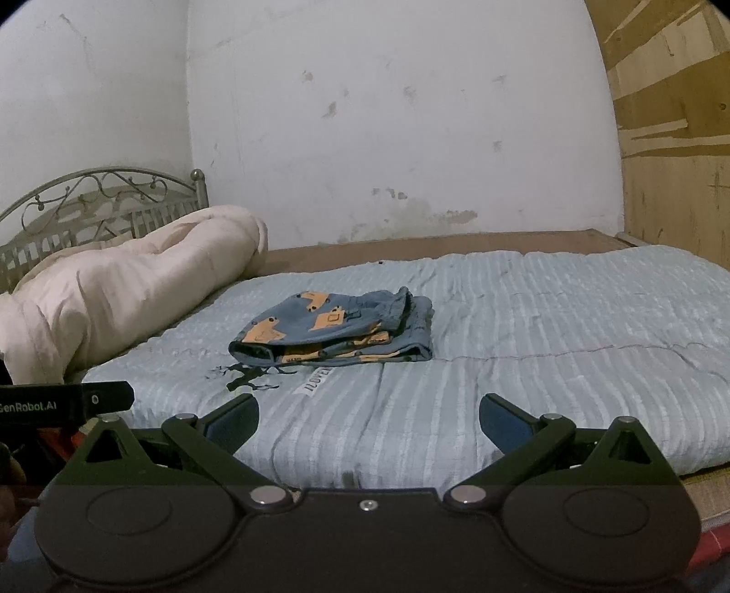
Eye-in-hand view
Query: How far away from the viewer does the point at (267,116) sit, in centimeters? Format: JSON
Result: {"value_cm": 159.1}
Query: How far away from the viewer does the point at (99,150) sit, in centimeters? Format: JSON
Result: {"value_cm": 112.6}
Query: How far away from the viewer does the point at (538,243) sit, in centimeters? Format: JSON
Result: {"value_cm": 115.1}
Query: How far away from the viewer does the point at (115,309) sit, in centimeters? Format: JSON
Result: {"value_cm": 49.9}
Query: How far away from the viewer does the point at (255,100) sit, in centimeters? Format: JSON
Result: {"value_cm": 157.1}
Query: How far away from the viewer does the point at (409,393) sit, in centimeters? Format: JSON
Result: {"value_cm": 28.4}
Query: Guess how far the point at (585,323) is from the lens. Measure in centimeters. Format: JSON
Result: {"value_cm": 36.0}
